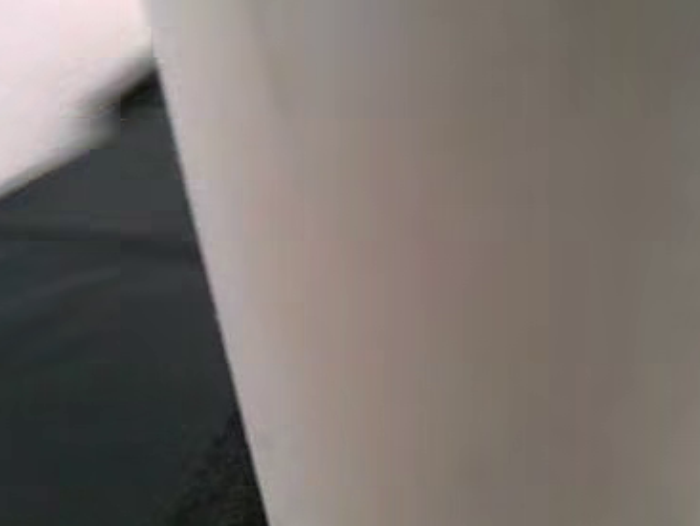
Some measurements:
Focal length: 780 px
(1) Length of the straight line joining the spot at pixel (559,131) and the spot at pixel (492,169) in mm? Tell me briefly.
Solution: The distance is about 4 millimetres.
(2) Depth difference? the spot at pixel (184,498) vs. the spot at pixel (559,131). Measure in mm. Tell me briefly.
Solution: About 25 millimetres further away.
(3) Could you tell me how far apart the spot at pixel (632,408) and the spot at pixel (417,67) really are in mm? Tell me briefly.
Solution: ~25 millimetres
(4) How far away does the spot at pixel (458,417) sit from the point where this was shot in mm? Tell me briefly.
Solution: About 49 millimetres from the camera.
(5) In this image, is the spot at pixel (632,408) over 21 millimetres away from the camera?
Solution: Yes
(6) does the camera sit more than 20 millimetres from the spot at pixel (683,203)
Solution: Yes
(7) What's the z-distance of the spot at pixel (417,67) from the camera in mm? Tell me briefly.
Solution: I'd estimate 41 millimetres.
